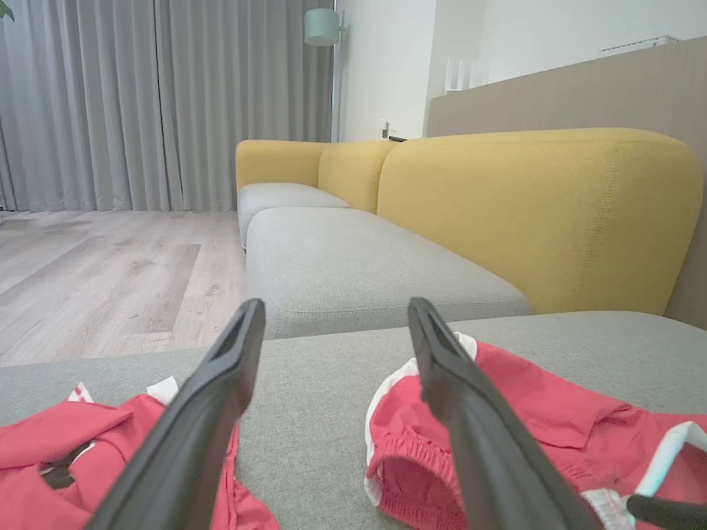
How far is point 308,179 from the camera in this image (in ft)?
9.13

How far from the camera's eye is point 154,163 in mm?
3158

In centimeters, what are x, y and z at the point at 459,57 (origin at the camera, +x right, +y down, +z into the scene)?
(52.7, -104.1, 185.2)

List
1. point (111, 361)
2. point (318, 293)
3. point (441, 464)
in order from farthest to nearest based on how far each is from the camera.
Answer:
point (318, 293), point (111, 361), point (441, 464)

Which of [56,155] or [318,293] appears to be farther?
[56,155]

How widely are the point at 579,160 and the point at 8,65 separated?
3937 mm

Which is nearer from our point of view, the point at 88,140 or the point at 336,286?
the point at 336,286

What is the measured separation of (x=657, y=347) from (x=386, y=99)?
2.21 meters

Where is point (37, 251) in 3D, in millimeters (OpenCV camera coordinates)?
(-1771, -80, 1879)

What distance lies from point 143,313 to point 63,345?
0.895 ft

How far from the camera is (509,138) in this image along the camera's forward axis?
3.265ft

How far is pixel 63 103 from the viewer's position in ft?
9.23

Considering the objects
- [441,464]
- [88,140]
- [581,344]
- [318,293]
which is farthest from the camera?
[88,140]

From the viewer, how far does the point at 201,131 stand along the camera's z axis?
321.6cm

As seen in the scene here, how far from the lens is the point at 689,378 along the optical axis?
15.44 inches

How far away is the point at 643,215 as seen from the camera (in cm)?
71.5

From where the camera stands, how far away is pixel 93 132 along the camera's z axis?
2936mm

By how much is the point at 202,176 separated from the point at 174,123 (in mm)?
499

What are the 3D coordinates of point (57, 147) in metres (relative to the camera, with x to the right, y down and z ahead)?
(-2.494, -0.999, 2.875)

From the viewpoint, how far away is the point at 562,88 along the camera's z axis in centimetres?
114.5

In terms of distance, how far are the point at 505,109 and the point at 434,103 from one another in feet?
1.76

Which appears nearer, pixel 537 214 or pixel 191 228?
pixel 537 214

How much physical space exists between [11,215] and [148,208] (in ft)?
3.38
